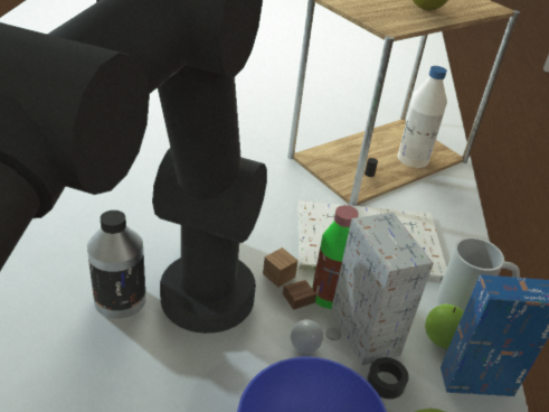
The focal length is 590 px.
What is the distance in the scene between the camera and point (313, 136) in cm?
120.7

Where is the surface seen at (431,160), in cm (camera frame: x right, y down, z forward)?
(30.9, -9.0, 116.2)

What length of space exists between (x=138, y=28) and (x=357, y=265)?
413mm

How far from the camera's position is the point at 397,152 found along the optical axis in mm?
1172

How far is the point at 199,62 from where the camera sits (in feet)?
1.597

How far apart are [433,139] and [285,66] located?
494mm

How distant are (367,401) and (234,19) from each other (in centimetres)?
44.5

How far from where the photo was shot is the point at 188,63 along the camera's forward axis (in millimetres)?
496

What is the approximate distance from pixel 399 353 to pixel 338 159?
1.503 feet

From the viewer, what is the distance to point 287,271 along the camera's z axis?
0.852 meters

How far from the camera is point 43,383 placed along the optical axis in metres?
0.699

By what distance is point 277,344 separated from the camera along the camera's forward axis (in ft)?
2.541

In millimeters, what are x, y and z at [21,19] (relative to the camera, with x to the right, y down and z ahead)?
(-627, -462, 1512)

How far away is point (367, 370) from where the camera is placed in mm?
754

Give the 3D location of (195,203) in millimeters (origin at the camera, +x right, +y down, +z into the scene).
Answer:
(-89, -3, 670)

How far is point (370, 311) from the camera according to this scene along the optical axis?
71.3 centimetres

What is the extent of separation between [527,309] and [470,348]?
0.275 ft

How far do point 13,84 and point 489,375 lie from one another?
0.613m
